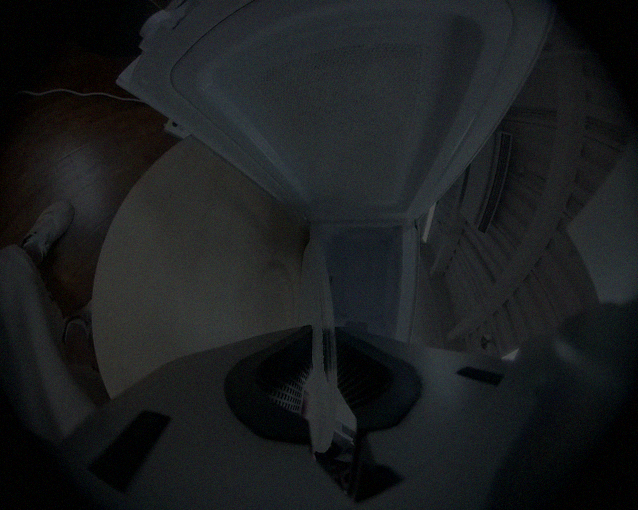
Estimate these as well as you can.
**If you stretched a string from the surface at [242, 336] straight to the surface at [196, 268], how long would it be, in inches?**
4.2

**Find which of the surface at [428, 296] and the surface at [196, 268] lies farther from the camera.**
surface at [428, 296]

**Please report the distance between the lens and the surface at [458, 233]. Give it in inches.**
95.8

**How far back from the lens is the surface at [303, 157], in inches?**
5.7

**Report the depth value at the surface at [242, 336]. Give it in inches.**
6.6

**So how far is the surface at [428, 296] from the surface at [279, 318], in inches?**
148.8

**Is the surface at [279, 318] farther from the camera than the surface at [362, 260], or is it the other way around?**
surface at [362, 260]

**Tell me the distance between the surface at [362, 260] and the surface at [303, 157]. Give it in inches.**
18.1

